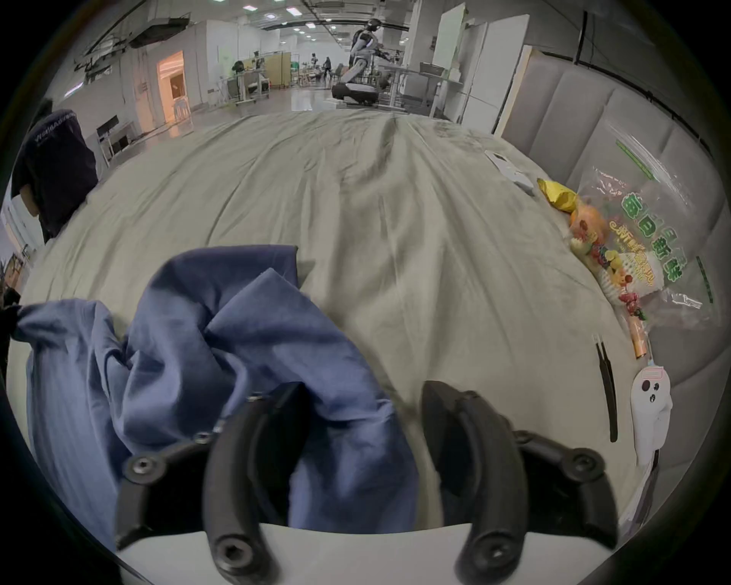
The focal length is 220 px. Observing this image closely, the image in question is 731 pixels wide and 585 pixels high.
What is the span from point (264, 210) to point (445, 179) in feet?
0.709

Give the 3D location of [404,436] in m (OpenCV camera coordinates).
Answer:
(0.020, 0.074, 0.094)

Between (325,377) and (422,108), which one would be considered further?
(422,108)

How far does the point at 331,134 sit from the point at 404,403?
395 mm

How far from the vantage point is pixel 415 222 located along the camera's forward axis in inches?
7.26

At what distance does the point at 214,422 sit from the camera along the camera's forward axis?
0.090m

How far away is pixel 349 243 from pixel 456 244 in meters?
0.092

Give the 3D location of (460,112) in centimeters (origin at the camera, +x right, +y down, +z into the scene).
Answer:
(128.7, -246.1, 208.9)

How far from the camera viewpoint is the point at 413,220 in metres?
0.185

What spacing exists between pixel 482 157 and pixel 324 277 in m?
0.396

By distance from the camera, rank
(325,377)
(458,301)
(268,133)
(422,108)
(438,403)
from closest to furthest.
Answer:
1. (438,403)
2. (325,377)
3. (458,301)
4. (268,133)
5. (422,108)

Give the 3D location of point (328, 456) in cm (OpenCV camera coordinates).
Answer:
(-2.0, 8.7, 9.3)

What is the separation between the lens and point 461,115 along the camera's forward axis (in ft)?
6.738

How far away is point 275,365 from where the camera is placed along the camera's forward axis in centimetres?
11.4

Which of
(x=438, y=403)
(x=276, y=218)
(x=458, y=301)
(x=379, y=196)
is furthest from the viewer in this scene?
(x=379, y=196)

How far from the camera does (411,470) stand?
0.086 metres

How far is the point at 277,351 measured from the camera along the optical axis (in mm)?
116

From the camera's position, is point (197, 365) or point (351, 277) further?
point (351, 277)

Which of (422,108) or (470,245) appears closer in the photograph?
(470,245)

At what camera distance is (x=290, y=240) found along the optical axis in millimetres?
161

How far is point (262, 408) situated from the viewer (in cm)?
7.2

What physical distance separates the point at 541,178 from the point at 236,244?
560mm

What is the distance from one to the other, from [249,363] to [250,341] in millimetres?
13
